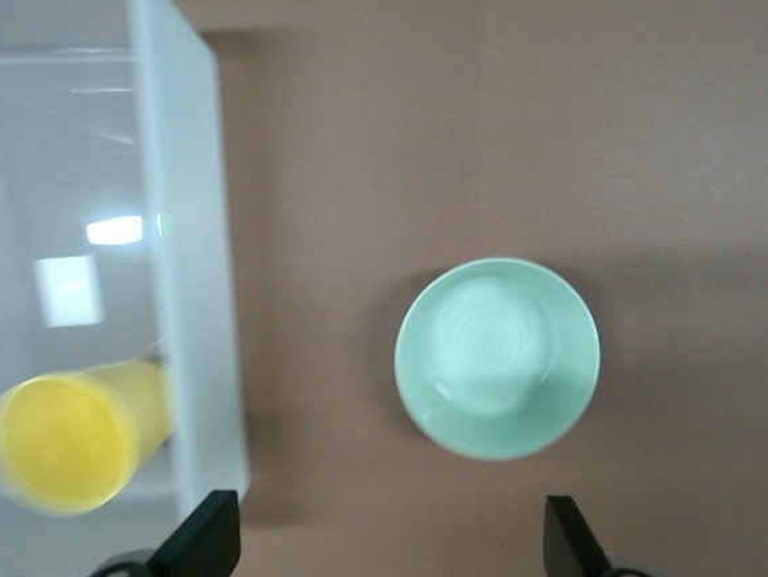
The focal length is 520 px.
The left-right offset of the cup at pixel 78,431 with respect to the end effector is 18.3 centimeters to the left.
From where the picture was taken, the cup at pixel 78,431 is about 28.6 centimeters away.
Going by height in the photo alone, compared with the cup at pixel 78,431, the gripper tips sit lower.
